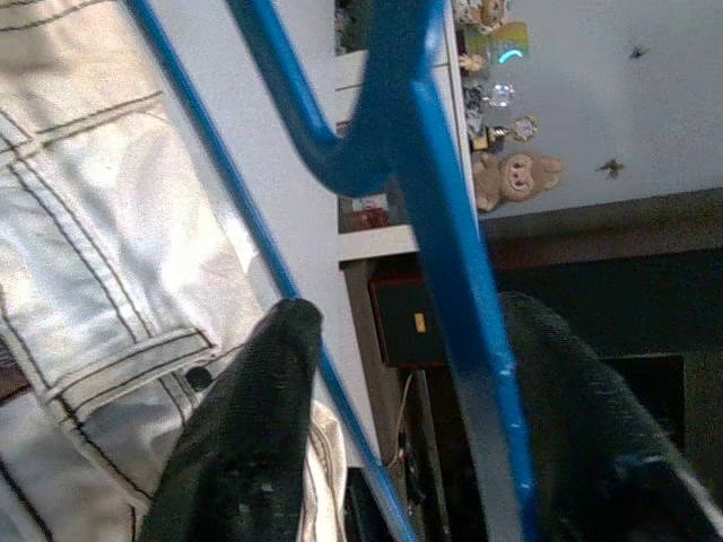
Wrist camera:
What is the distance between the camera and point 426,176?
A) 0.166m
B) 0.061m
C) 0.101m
B) 0.061m

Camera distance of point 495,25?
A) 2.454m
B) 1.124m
B) 1.124m

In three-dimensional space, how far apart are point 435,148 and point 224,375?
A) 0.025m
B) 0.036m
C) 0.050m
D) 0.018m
C) 0.050m

